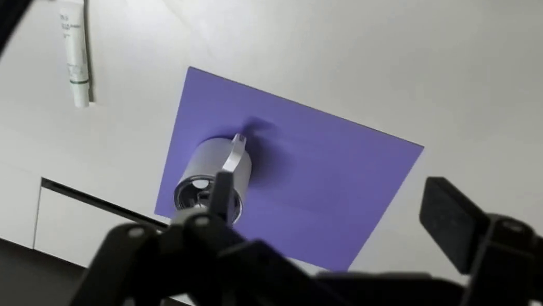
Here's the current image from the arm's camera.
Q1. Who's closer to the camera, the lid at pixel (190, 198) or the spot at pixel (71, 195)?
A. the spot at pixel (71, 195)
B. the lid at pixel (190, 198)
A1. B. the lid at pixel (190, 198)

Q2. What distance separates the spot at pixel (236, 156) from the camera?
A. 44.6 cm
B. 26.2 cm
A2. A. 44.6 cm

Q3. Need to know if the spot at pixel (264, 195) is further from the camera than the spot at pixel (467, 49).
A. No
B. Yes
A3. B. Yes

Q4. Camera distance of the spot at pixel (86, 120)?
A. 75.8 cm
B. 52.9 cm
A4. B. 52.9 cm

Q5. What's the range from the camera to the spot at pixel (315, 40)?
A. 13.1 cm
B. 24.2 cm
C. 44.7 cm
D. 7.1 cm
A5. C. 44.7 cm

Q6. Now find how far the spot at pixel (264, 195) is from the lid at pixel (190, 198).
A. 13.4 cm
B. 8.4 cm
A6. A. 13.4 cm

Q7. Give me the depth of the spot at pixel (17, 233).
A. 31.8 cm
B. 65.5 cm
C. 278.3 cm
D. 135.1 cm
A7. B. 65.5 cm

